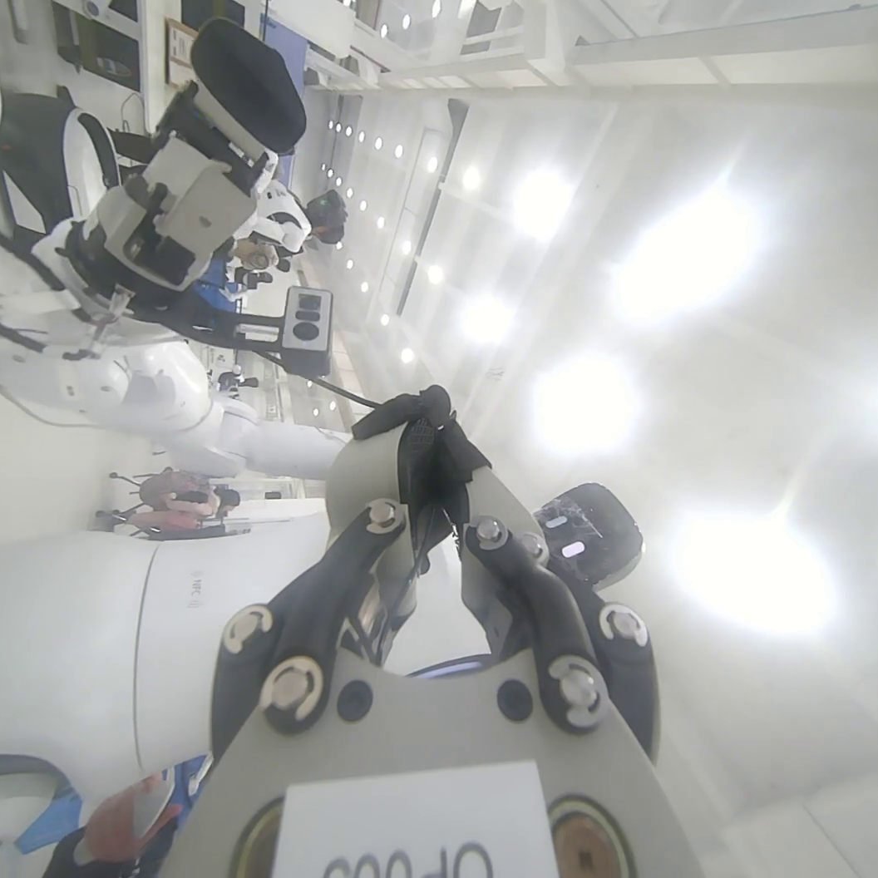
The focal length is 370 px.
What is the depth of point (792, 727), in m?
2.112
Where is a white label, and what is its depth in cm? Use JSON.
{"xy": [477, 821], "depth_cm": 5.1}
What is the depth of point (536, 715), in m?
0.064
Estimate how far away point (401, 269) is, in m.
6.065
